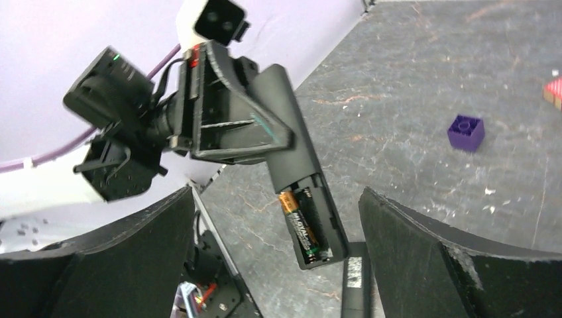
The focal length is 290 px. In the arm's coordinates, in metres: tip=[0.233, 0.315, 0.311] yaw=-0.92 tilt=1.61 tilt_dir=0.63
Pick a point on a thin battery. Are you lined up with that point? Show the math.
Thin battery: at (293, 213)
Where the gripper would land if it went straight down: (319, 227)
Offset right in the picture ≈ -0.014 m
Offset up in the picture ≈ 0.010 m
Picture right, in the arm's axes = (cos(yaw), sin(yaw)) = (cos(-0.92), sin(-0.92)) = (0.606, -0.796)
Picture up, in the arm's axes = (-sin(yaw), cos(yaw)) = (0.796, 0.606)
Move = offset right × picture right + offset up × picture up = -0.014 × (0.606, -0.796) + 0.010 × (0.796, 0.606) = (-0.001, 0.017) m
New position = tip + move = (0.233, 0.315) + (-0.001, 0.017) = (0.232, 0.332) m
Length of the move = √((-0.001)² + 0.017²) = 0.017 m
Lined up (within 0.02 m)? 0.017 < 0.02, so yes
